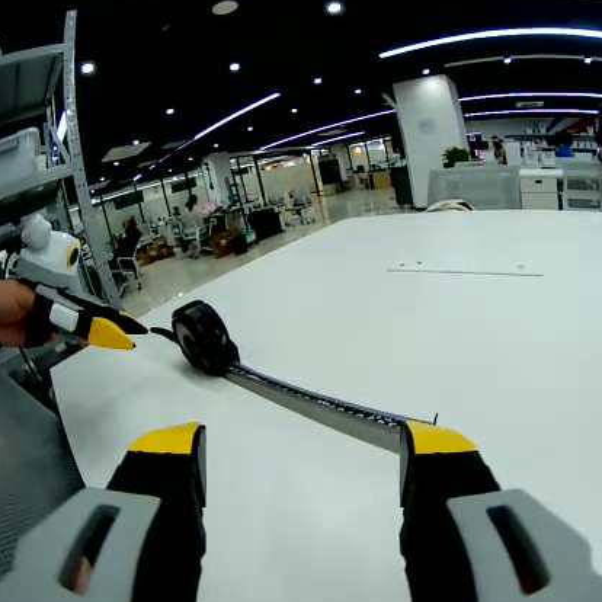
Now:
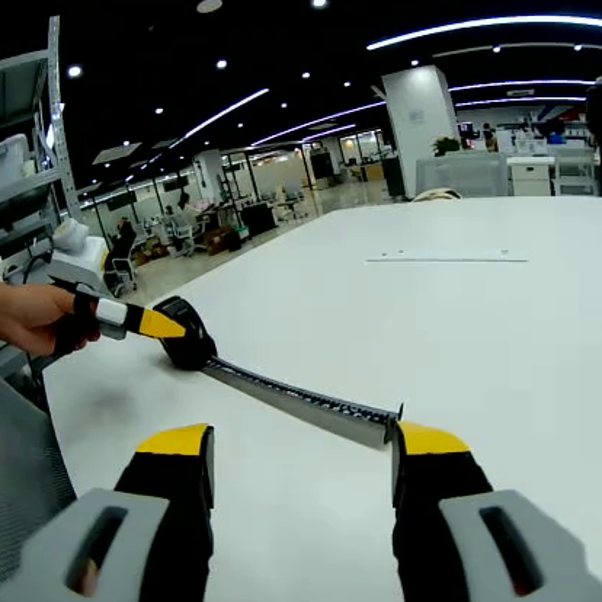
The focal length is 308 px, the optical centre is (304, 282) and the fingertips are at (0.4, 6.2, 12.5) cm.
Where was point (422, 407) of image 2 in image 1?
[448, 415]
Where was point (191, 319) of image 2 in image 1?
[215, 324]
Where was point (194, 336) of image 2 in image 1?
[217, 342]
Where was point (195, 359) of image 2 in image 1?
[217, 365]
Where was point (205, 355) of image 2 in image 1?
[227, 361]
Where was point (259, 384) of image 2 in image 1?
[287, 392]
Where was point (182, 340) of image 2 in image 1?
[204, 346]
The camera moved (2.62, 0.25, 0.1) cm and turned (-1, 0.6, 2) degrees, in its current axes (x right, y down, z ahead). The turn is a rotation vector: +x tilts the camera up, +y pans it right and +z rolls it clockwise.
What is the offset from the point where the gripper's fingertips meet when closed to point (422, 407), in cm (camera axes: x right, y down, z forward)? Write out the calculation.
Match in image 1: (448, 415)
Lens distortion: too large to triangulate
Depth by eye ≈ 21.8 cm
Right of the camera ≈ 9.4 cm
Down from the camera ≈ 10.0 cm
From the fingertips = (right, down, depth) − fingertips = (9.4, 10.0, 21.8) − (0.4, 6.2, 12.5) = (9.0, 3.8, 9.3) cm
Between the fingers? no
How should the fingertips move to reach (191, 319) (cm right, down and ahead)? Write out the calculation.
Match in image 1: (215, 324)
Lens distortion: too large to triangulate
Depth by eye ≈ 35.4 cm
Right of the camera ≈ -13.7 cm
Down from the camera ≈ 4.4 cm
From the fingertips = (right, down, depth) − fingertips = (-13.7, 4.4, 35.4) − (0.4, 6.2, 12.5) = (-14.1, -1.8, 22.9) cm
Between the fingers? no
